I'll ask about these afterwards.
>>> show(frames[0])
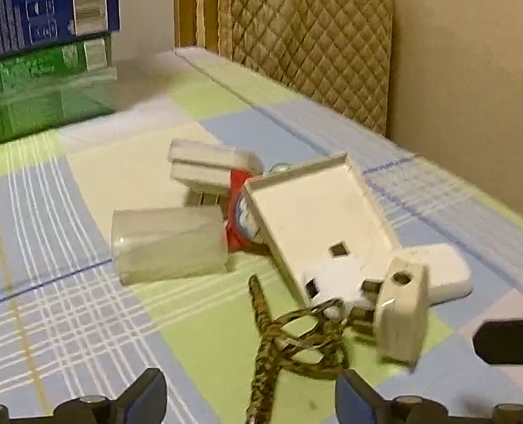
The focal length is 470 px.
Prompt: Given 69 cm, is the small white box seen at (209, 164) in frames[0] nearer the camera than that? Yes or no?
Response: yes

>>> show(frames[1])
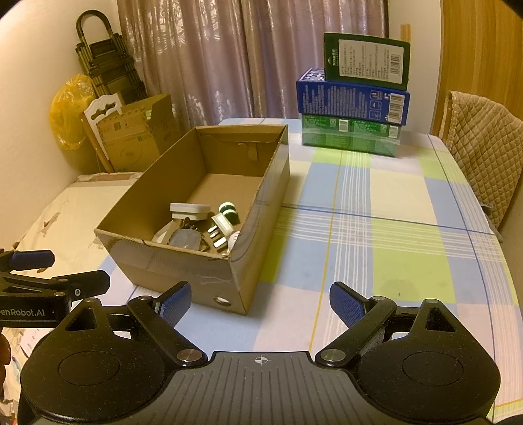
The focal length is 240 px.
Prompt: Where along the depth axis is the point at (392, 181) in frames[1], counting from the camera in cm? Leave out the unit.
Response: 49.9

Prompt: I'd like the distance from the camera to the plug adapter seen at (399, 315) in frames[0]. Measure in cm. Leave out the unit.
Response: 21.5

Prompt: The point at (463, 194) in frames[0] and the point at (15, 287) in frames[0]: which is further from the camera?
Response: point at (463, 194) in frames[0]

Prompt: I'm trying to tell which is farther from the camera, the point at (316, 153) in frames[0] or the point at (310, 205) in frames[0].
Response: point at (316, 153) in frames[0]

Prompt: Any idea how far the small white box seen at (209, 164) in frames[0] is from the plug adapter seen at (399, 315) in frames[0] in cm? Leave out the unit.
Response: 17.2

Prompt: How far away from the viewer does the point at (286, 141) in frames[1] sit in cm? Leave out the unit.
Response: 45.2

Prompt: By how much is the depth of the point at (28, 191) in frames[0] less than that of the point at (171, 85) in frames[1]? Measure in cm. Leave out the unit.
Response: 119.7

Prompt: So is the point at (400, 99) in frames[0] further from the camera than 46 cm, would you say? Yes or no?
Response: yes

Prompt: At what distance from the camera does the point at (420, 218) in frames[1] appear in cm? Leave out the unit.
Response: 41.2

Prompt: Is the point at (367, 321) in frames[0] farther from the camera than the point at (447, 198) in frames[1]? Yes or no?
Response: no

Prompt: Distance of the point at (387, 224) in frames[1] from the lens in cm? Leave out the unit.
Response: 41.3

